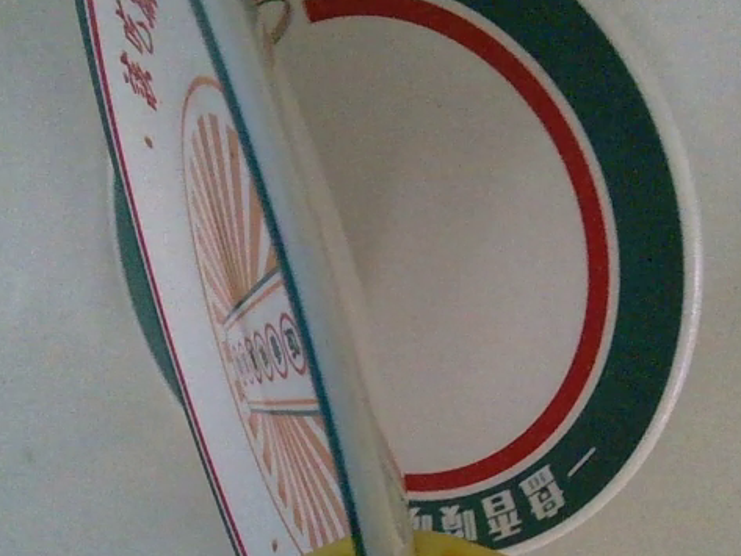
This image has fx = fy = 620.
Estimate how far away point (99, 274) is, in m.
0.22
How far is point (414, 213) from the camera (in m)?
0.16
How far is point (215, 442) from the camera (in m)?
0.20
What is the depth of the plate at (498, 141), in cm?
15.4
